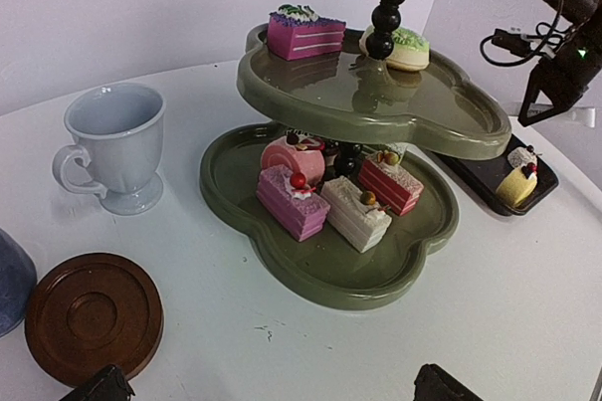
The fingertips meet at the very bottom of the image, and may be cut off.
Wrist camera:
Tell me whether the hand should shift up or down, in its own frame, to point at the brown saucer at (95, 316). down
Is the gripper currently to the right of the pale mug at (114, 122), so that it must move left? yes
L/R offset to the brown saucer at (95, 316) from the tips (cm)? left 13.2cm
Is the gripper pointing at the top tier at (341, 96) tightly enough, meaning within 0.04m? no
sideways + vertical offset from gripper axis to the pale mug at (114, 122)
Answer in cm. left 14.6cm; up 4.4cm
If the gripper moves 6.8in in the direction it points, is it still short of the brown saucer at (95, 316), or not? no
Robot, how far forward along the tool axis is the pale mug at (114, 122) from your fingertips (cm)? about 22.5cm
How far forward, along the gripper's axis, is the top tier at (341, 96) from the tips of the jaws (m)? about 0.172m
